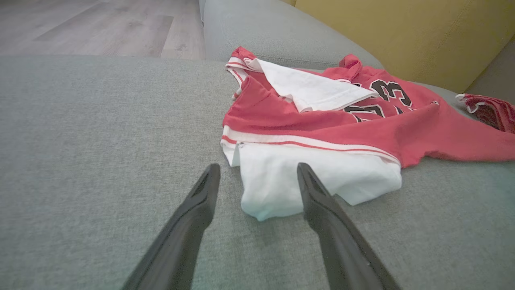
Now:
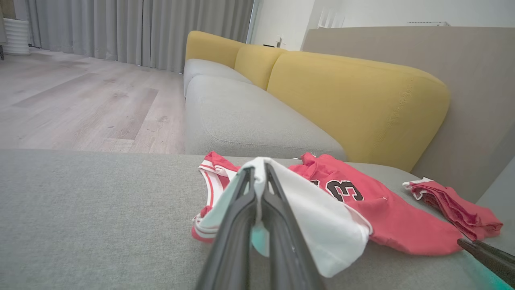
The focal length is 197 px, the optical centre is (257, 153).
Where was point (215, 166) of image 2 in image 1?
[244, 59]
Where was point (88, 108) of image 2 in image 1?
[106, 39]
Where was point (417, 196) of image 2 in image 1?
[472, 109]
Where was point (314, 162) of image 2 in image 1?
[357, 62]
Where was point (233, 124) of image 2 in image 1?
[258, 36]
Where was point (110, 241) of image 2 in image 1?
[142, 117]
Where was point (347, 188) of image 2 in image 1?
[393, 91]
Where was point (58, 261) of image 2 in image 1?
[94, 131]
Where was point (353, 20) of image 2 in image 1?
out of view
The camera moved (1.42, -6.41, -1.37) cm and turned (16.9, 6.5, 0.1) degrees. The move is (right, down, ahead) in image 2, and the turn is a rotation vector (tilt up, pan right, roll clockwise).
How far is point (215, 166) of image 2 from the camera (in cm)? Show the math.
In image 1: (244, 59)
Lens distortion: small
With the camera's turn undone = (244, 59) rotated by (-16.9, -6.5, -0.1) degrees = (223, 123)
Shift in y = 123 − 166 = -43 px
Pixels from centre = 123 − 153 = -30 px
Depth = (focal length × move down − pixels from centre × move ahead) / shift = (197 × (-6.41) − (-30) × (-1.37)) / (-43) = (-1262.77 − 41.1) / (-43) = -1303.87 / (-43) = 30.3 cm
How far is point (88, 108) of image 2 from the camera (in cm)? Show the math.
In image 1: (106, 39)
Lens distortion: too large to triangulate
Depth ≈ 125.6 cm
